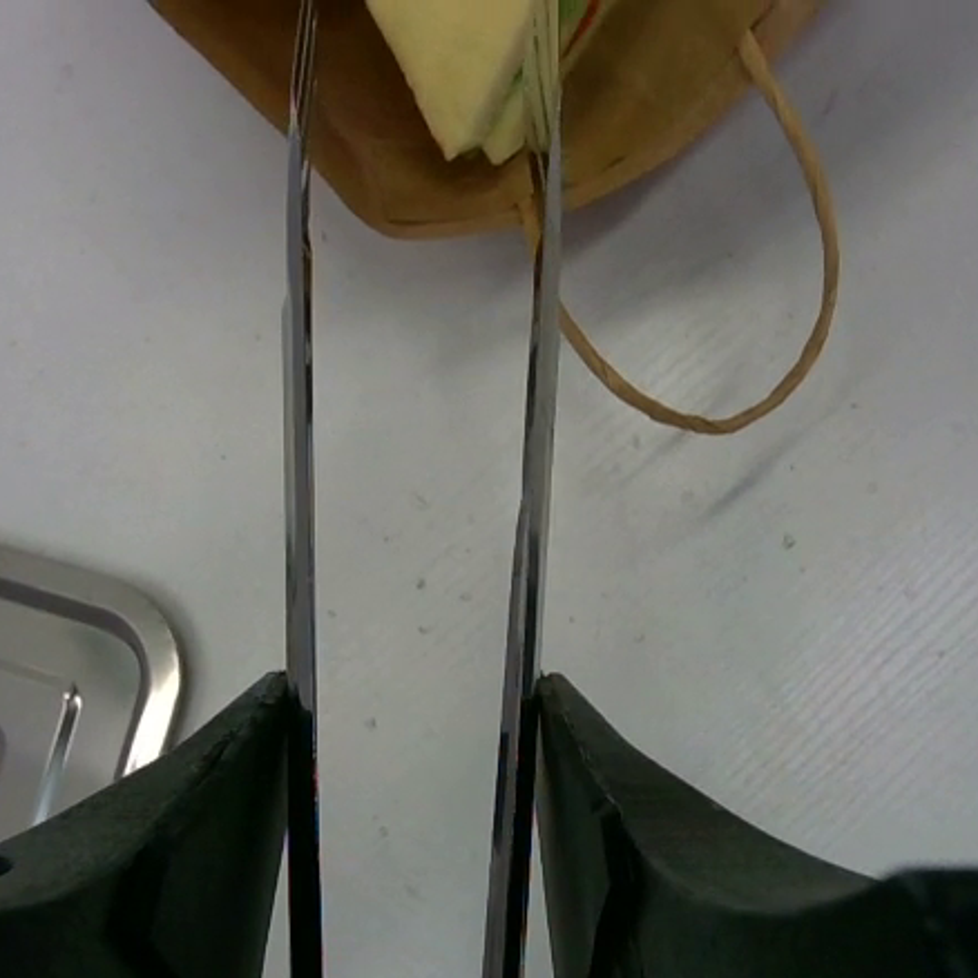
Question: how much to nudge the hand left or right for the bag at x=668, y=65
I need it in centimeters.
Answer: That's 6.5 centimeters to the right.

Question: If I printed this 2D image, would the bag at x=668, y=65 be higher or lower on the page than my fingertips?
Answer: The bag at x=668, y=65 is higher in the 2D image.

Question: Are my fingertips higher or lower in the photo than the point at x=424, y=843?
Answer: The fingertips are higher in the photo.

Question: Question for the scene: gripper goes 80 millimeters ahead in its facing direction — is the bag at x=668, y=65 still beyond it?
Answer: Yes

